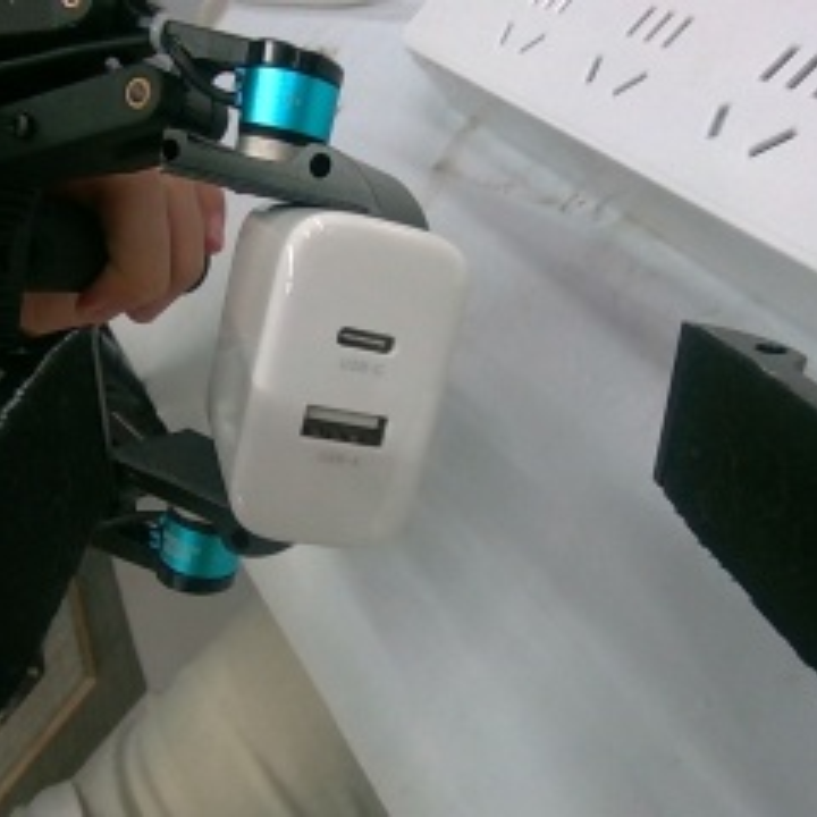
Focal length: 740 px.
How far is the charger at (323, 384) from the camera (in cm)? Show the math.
Real size: about 4.7 cm
Opposite edges: (288, 539), (363, 217)
Size in the image = sqrt((363 - 288)^2 + (539 - 217)^2) = 331 px
Distance from the camera = focal length * real size / size in the image = 740 * 4.7 / 331 = 10.5 cm
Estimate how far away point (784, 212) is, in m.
0.13
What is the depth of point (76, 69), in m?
0.13
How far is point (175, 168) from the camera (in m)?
0.12
